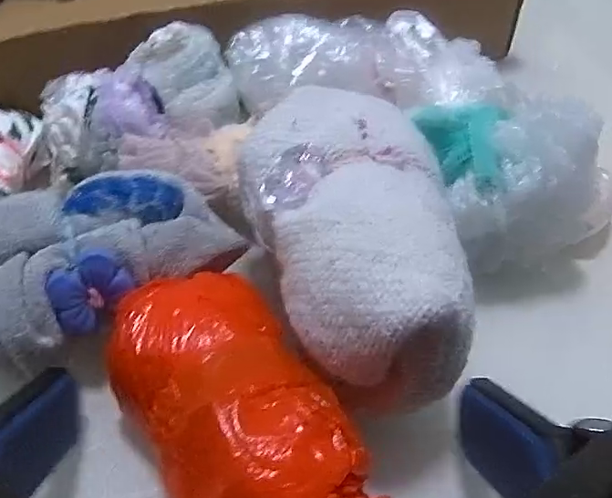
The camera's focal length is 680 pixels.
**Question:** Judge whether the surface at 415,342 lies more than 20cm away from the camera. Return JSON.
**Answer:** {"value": false}

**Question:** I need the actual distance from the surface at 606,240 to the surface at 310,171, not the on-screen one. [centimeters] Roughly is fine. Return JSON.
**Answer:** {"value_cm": 12}

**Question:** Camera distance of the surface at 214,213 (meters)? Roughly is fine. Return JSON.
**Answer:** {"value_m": 0.17}

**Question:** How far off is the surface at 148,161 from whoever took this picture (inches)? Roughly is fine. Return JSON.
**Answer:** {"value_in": 7}

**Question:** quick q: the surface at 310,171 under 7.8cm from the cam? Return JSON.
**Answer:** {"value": false}

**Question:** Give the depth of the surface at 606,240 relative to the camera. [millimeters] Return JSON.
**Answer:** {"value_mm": 207}

